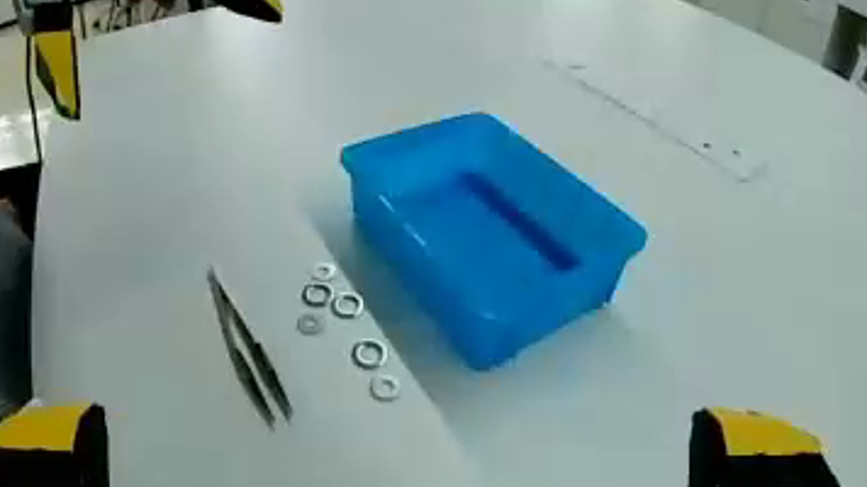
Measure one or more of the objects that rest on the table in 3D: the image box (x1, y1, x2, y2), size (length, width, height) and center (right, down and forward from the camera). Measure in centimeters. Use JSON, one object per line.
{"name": "blue plastic bin", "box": [341, 114, 645, 370], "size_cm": [17.4, 13.0, 5.5], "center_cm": [3.2, -1.2, 32.0]}

